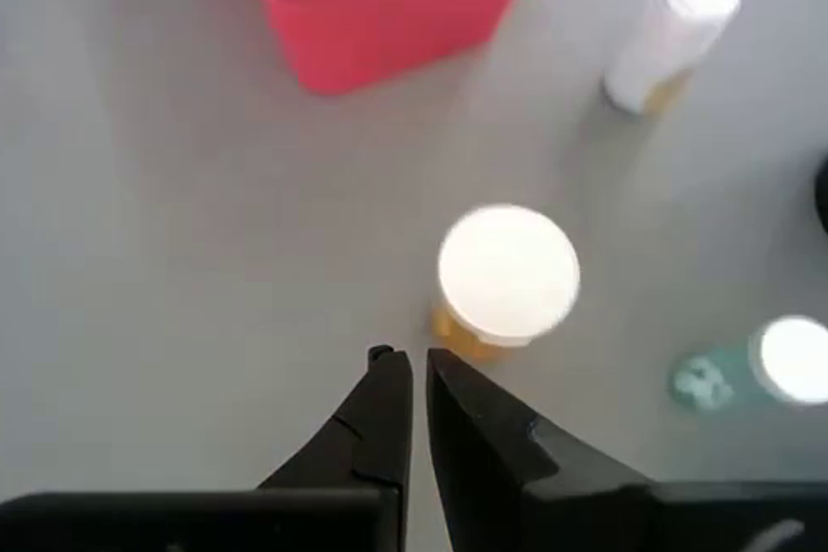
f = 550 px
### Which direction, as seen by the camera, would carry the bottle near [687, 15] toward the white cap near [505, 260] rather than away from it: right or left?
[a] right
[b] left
[b]

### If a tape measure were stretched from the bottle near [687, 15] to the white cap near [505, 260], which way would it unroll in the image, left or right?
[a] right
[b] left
[b]

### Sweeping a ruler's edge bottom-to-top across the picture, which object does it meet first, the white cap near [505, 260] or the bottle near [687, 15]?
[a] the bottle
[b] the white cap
[b]

